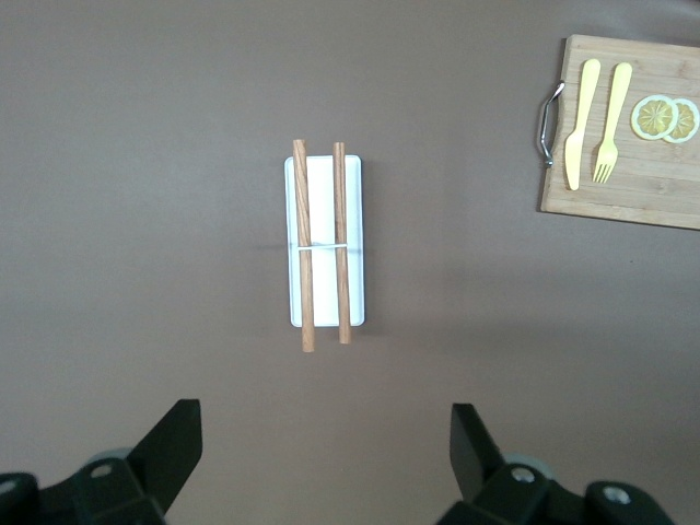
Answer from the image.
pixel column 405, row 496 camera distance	64.4 cm
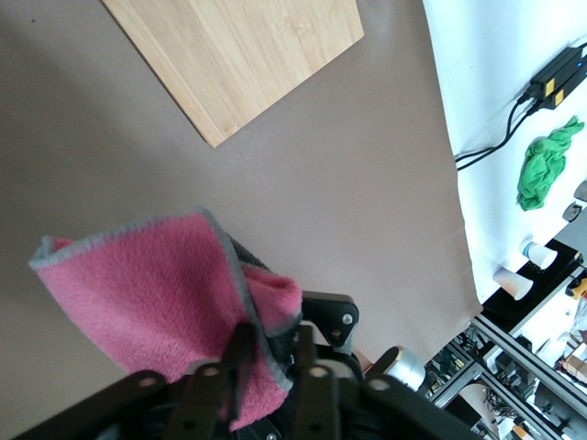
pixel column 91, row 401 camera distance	10.3 cm
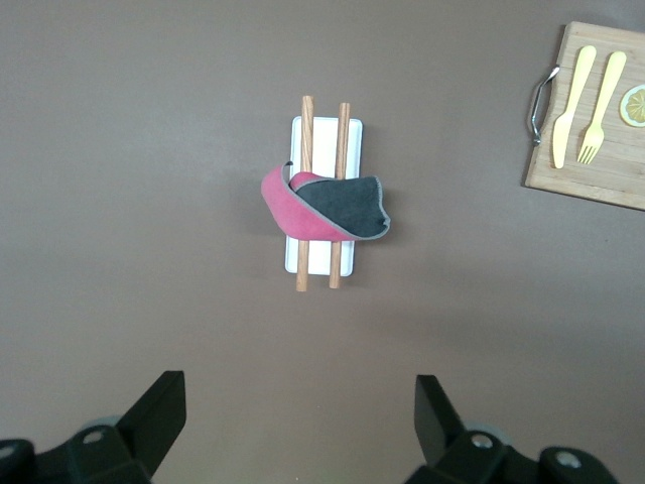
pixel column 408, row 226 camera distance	61.2 cm
